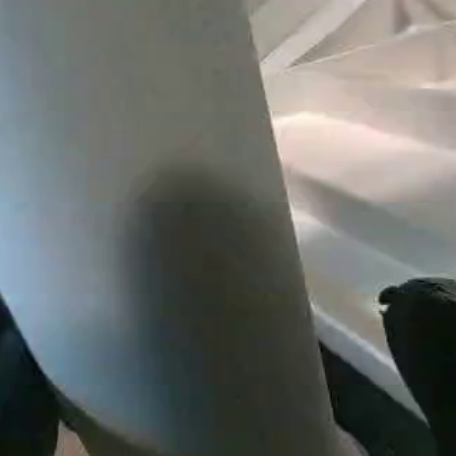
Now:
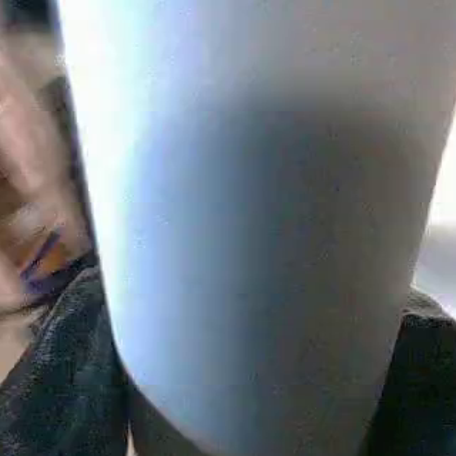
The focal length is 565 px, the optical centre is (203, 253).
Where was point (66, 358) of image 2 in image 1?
on the gripper
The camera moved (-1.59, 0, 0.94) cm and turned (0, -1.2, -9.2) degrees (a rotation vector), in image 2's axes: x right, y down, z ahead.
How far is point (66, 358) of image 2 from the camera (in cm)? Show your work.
Match in image 1: it moves with the camera, so can't triangulate
Estimated depth ≈ 7.5 cm
